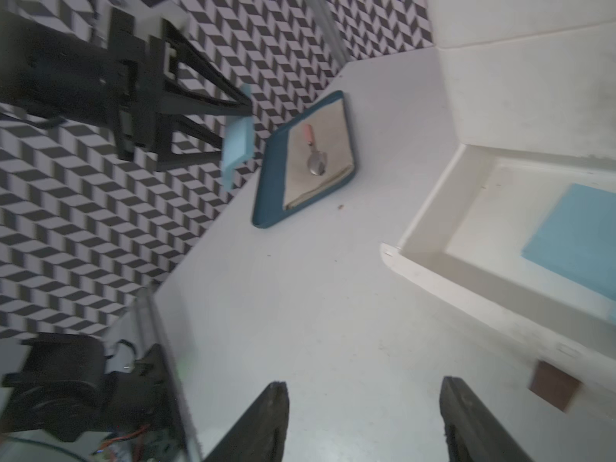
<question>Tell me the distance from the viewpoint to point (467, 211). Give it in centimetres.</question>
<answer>23.6 centimetres.</answer>
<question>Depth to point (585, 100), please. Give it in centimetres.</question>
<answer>12.4 centimetres.</answer>
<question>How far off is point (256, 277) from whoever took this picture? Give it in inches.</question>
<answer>15.9 inches.</answer>
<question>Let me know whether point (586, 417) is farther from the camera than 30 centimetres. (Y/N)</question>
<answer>N.</answer>
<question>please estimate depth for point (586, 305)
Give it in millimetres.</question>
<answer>150 millimetres.</answer>
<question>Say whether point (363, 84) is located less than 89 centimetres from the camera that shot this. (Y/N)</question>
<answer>Y.</answer>
